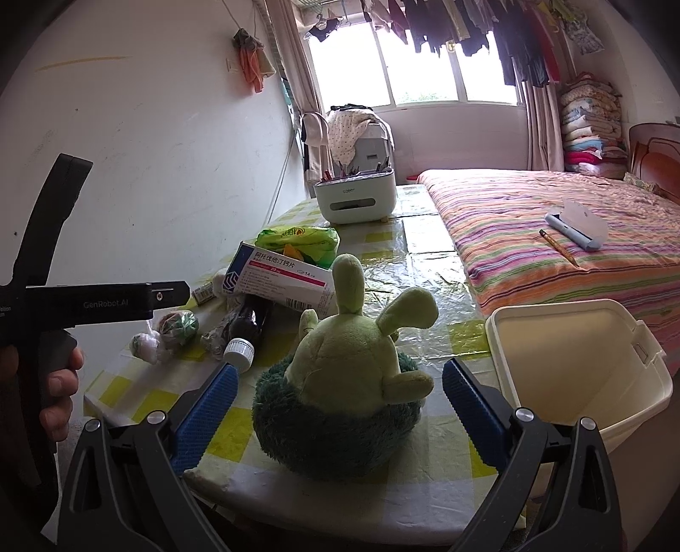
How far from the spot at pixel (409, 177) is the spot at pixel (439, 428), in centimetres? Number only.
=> 275.8
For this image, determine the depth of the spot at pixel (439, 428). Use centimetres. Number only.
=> 16.3
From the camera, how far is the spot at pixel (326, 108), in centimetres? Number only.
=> 224.7
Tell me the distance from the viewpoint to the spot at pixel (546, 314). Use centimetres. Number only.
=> 22.6
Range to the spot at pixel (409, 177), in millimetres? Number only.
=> 2518
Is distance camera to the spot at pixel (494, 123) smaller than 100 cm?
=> nope
